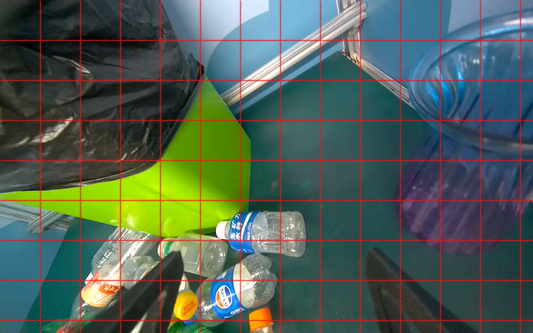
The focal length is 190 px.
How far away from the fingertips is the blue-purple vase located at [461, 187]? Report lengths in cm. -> 16.5 cm.
